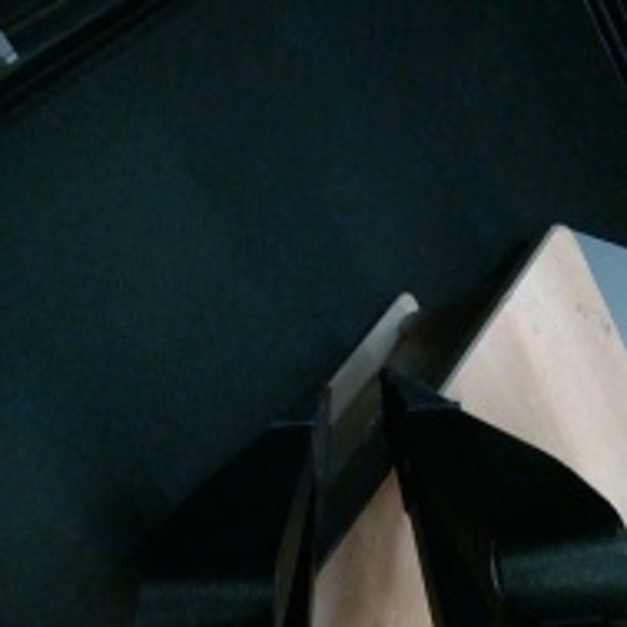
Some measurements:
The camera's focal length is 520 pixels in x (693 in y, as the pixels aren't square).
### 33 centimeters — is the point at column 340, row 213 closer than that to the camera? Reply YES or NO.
YES

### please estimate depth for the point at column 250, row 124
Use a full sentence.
The photo places the point at column 250, row 124 at a depth of 22.4 centimeters.

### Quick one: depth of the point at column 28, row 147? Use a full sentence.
By my estimate, the point at column 28, row 147 is 18.5 centimeters from the camera.

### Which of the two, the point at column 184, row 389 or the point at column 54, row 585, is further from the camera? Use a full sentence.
Between the point at column 54, row 585 and the point at column 184, row 389, the one that lies farther from the camera is the point at column 184, row 389.

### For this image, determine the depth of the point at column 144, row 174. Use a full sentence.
The distance from the camera to the point at column 144, row 174 is 20.0 centimeters.

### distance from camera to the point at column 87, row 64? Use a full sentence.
The camera sees the point at column 87, row 64 at a depth of 19.8 centimeters.

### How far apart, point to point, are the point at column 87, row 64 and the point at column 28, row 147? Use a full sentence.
The actual distance between the point at column 87, row 64 and the point at column 28, row 147 is close to 3.3 centimeters.

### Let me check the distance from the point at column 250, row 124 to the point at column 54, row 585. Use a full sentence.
A straight line from the point at column 250, row 124 to the point at column 54, row 585 would be 14.9 centimeters long.

